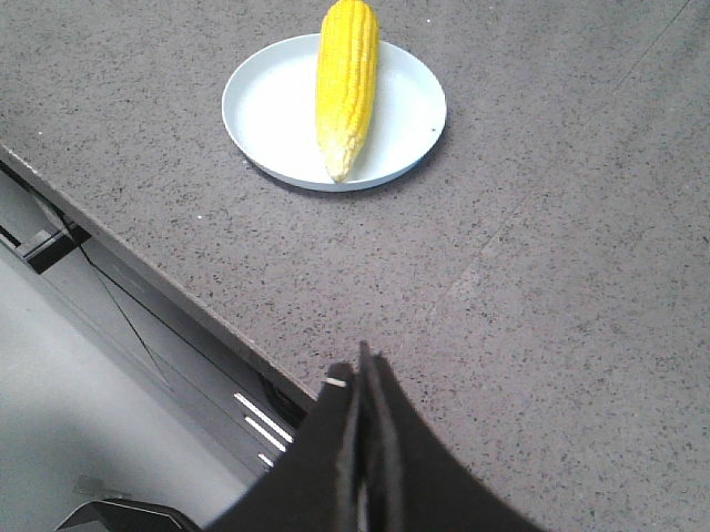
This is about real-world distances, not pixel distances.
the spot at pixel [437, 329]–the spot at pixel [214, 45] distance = 34.7 centimeters
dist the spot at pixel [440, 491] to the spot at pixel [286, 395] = 30.3 centimeters
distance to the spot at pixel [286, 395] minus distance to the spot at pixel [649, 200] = -6.8 centimeters
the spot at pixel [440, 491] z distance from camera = 6.9 centimeters
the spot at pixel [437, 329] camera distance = 35.7 centimeters
